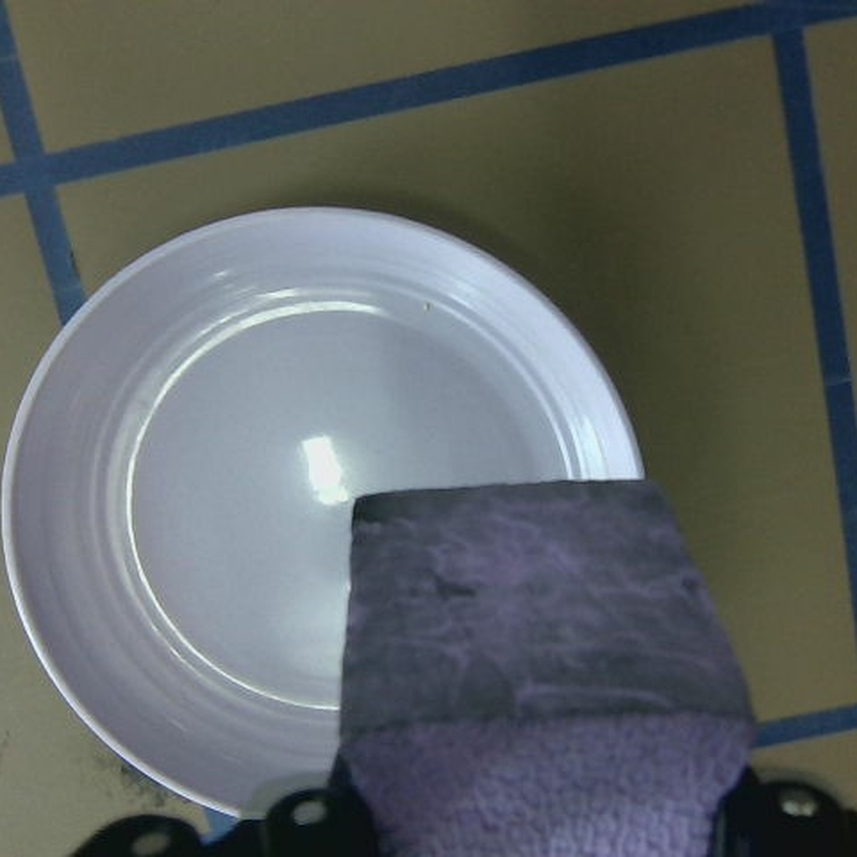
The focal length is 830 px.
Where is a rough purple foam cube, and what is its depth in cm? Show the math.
Position in the image: (541, 670)
Edge pixels: (343, 668), (740, 668)
Apparent span = 740 - 343 = 397 px
Real span ≈ 6.0 cm
Distance from the camera = focal length × real span / apparent span = 830 × 6.0 / 397 = 12.5 cm
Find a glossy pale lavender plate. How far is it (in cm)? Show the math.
Position in the image: (79, 502)
Edge pixels: (52, 681), (497, 261)
Apparent span = √((497 - 52)² + (681 - 261)²) = 612 px
Real span ≈ 18.9 cm
Distance from the camera = focal length × real span / apparent span = 830 × 18.9 / 612 = 25.6 cm
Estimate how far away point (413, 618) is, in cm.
13.3
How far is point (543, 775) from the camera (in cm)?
12.2
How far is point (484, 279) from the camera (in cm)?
24.6
